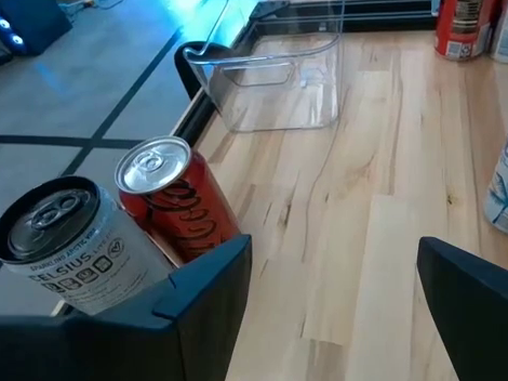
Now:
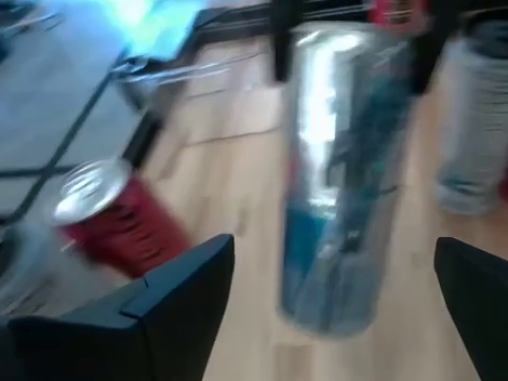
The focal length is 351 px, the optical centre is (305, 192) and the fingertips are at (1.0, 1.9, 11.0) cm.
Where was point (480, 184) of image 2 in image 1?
out of view
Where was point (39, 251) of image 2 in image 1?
[107, 217]
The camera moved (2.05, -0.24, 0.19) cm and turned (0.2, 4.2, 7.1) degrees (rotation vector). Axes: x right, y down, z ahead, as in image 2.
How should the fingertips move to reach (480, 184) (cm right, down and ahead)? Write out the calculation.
In image 1: out of view, so can't triangulate
Depth by eye ≈ 27.2 cm
Right of the camera = (x − centre x) × depth / focal length = (480 − 305) × 27.2 / 351 = 13.6 cm
Down from the camera = (y − centre y) × depth / focal length = (184 − 192) × 27.2 / 351 = -0.6 cm
From the fingertips = (right, down, depth) − fingertips = (13.6, -0.6, 27.2) − (1.0, 1.9, 11.0) = (12.6, -2.5, 16.2) cm
Between the fingers? no
